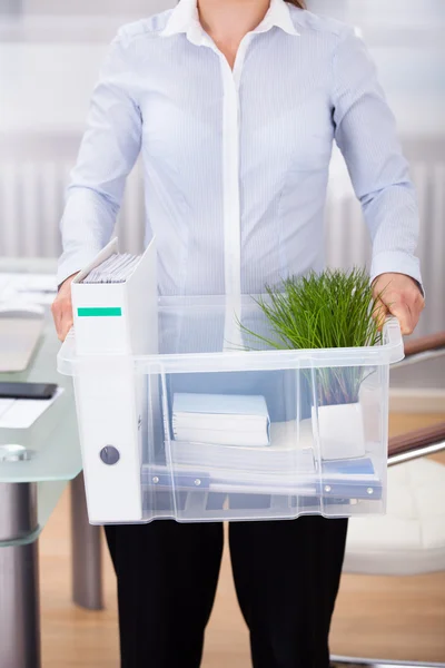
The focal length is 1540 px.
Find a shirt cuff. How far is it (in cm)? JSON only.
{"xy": [397, 266], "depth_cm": 220.4}
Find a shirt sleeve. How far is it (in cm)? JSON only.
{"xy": [375, 159], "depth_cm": 234.3}
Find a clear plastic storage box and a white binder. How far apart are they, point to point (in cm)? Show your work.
Clear plastic storage box: pixel (231, 421), depth ≈ 185.2 cm
White binder: pixel (115, 384), depth ≈ 181.8 cm
Offset in the image plane ≈ 14.5 cm
Depth offset = 185.2 - 181.8 = 3.4 cm
Total distance = √(offset in the image plane² + depth offset²) = √(14.5² + 3.4²) = 14.9 cm
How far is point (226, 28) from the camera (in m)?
2.370
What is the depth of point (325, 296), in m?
1.985
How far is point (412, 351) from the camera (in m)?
2.728
